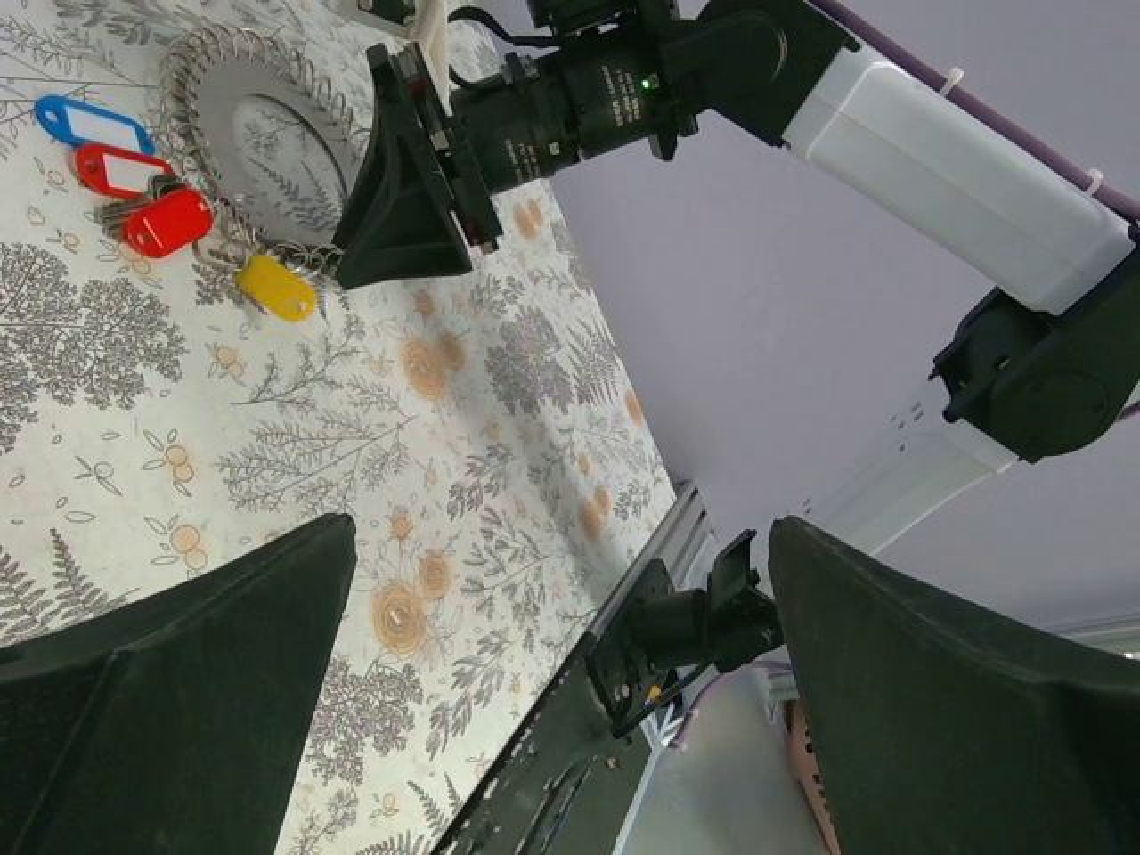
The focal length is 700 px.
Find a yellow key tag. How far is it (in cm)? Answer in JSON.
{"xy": [278, 289], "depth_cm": 35.5}
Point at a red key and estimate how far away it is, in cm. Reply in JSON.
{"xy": [175, 221], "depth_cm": 32.1}
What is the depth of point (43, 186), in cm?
28.3
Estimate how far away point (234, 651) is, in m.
0.096
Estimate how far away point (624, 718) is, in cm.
54.1
